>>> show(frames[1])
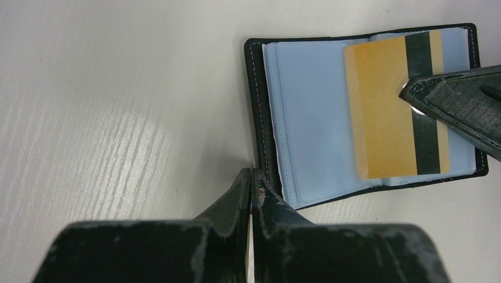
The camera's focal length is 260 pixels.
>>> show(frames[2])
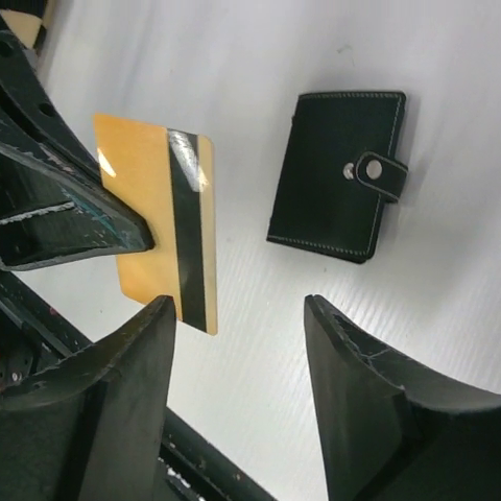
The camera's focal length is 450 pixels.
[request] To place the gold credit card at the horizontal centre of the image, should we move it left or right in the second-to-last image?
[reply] left
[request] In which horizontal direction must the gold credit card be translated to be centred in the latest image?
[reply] right
